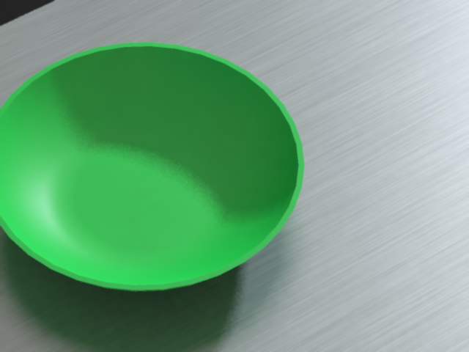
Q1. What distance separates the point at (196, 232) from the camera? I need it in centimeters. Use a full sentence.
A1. From the viewpoint of this photo, the point at (196, 232) is 106.1 cm away.

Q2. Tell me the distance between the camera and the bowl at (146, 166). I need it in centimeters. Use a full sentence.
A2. In this image, the depth of the bowl at (146, 166) is roughly 108.8 cm.

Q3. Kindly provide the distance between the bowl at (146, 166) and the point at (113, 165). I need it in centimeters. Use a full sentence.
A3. A string stretched from the bowl at (146, 166) to the point at (113, 165) would measure 1.7 cm.

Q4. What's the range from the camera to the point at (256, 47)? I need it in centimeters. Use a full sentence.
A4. The z-distance from the camera to the point at (256, 47) is 115.0 cm.

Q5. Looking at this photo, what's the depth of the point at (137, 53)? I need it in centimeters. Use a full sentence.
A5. Along the camera's viewing axis, the point at (137, 53) is 110.4 cm out.

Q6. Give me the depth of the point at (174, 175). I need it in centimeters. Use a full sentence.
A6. The point at (174, 175) has a depth from the camera of 108.4 cm.

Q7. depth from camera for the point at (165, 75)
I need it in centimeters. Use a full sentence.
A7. In this image, the depth of the point at (165, 75) is roughly 110.6 cm.

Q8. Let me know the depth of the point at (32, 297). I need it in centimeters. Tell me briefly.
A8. The scene depth at the point at (32, 297) is 103.7 cm.

